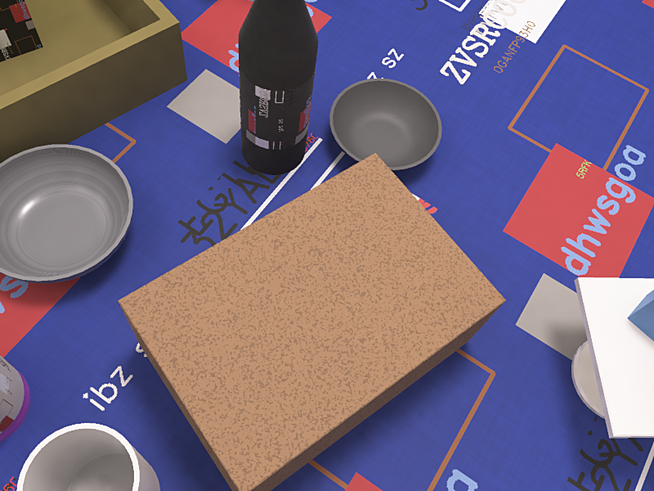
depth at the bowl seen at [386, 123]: 0.62 m
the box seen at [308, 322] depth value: 0.43 m
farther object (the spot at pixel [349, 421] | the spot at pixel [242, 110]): the spot at pixel [242, 110]
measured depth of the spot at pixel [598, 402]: 0.51 m
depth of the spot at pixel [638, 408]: 0.44 m
